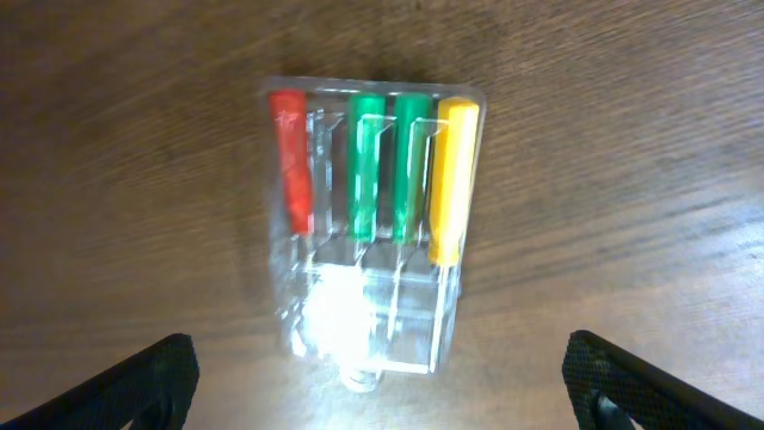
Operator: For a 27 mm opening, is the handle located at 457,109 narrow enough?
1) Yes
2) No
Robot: 1
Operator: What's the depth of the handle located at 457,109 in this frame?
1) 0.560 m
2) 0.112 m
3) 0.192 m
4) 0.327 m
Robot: 2
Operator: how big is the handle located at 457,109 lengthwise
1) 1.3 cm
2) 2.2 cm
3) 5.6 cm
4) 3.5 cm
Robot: 3
